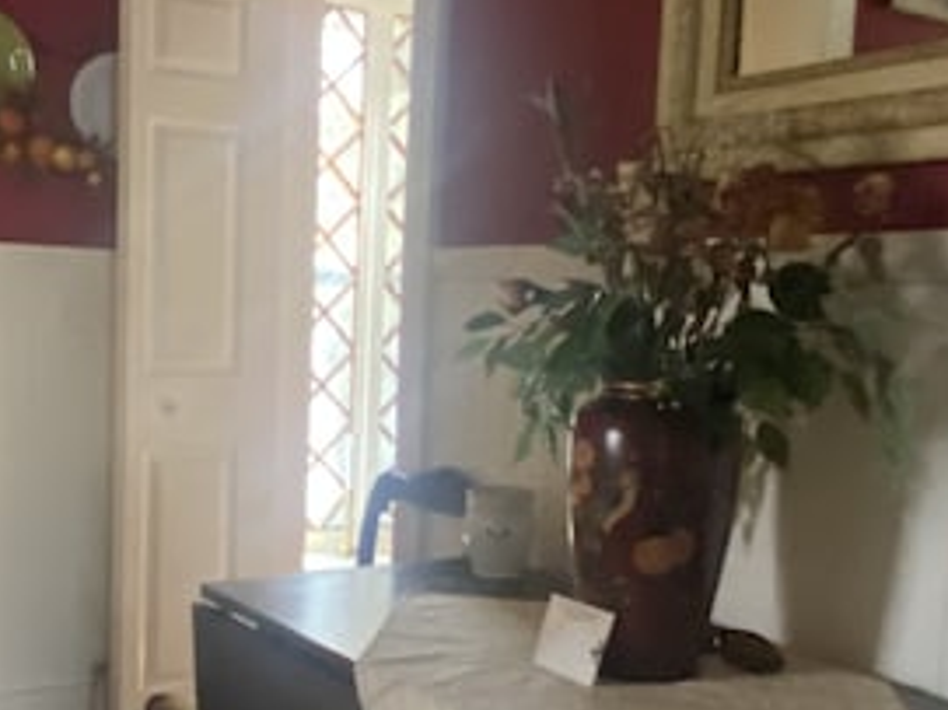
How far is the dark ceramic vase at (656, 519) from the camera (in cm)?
137.3
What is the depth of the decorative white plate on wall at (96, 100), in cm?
302.3
